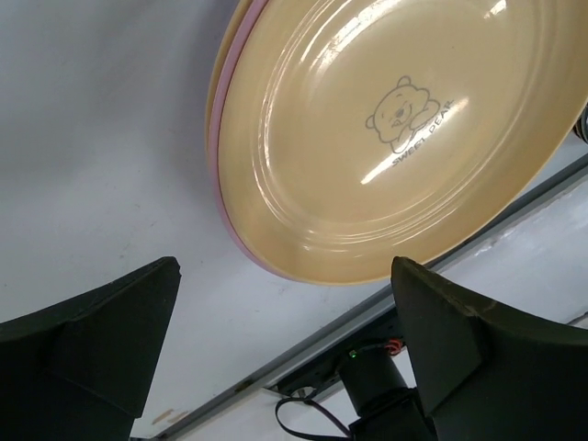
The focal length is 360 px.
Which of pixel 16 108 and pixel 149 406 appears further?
pixel 149 406

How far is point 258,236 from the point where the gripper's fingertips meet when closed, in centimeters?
3.9

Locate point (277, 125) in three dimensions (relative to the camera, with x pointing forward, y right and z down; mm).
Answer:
(176, -10, -49)

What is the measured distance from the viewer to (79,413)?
0.082 metres

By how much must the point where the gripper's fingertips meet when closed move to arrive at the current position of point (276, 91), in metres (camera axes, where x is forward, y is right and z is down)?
(0.014, -0.004, -0.078)

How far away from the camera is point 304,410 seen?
48.0 centimetres

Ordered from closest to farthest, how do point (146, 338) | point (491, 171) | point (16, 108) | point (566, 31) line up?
point (146, 338)
point (16, 108)
point (566, 31)
point (491, 171)

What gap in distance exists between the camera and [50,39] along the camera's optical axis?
0.138 m

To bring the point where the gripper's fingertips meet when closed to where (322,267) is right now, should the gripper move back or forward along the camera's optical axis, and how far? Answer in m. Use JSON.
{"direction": "forward", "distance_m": 0.071}

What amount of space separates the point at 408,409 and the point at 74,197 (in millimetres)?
314

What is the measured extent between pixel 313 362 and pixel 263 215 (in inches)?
10.88

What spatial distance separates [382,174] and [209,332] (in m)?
0.193

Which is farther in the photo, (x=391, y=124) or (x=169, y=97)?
(x=391, y=124)

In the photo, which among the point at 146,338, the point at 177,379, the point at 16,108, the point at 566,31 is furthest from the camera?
the point at 177,379

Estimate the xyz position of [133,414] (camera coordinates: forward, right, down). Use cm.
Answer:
(10.9, -5.0, 5.8)

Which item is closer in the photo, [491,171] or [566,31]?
[566,31]

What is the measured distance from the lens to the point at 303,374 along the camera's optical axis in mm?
417

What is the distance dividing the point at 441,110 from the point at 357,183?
2.45 inches

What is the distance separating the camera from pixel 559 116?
0.659 feet

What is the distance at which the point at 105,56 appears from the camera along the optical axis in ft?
0.487

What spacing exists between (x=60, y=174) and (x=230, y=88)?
0.103 m

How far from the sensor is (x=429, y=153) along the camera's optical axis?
0.222m

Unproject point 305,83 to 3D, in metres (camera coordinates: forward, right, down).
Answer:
(0.168, 0.004, -0.067)

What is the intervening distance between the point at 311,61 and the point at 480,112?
0.379 feet

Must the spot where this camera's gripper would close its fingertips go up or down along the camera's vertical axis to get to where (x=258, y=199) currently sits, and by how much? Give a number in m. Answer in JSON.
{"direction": "up", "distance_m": 0.030}

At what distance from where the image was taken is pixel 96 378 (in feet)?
0.292

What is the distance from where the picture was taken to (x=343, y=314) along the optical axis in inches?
14.16
